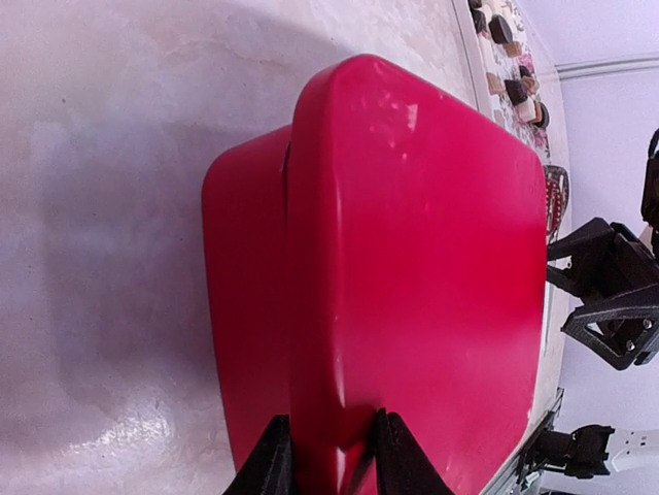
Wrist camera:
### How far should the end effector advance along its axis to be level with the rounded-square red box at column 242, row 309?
2.9 centimeters

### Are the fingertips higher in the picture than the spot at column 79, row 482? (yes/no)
Yes

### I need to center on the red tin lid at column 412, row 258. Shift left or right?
Right

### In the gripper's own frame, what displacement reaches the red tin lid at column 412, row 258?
2.0 centimeters to the right, 4.4 centimeters up, 1.9 centimeters forward

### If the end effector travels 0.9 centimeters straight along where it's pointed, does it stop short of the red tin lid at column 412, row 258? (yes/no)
Yes

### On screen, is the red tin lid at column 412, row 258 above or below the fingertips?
Above

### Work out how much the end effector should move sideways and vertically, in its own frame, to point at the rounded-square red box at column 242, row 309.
2.9 centimeters to the left, 2.1 centimeters up

